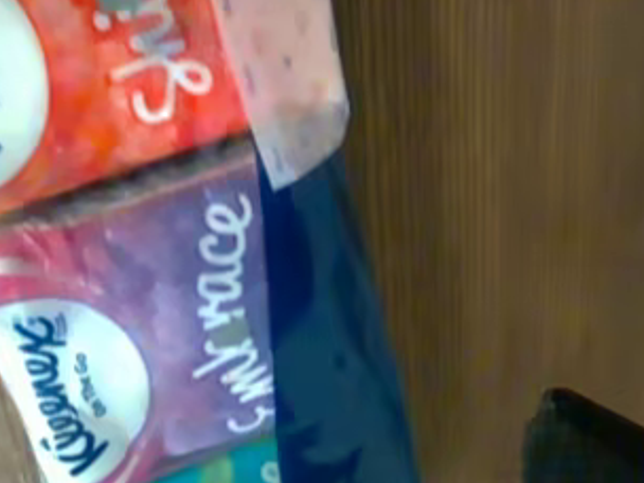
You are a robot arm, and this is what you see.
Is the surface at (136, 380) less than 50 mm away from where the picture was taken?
Nope.
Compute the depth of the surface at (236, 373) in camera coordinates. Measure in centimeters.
Approximately 12.1 cm.
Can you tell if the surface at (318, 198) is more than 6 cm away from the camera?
Yep.
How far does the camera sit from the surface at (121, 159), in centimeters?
It's 10.0 cm away.
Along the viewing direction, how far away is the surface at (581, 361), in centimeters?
24.1 cm.
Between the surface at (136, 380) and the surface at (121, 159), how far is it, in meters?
~0.038 m
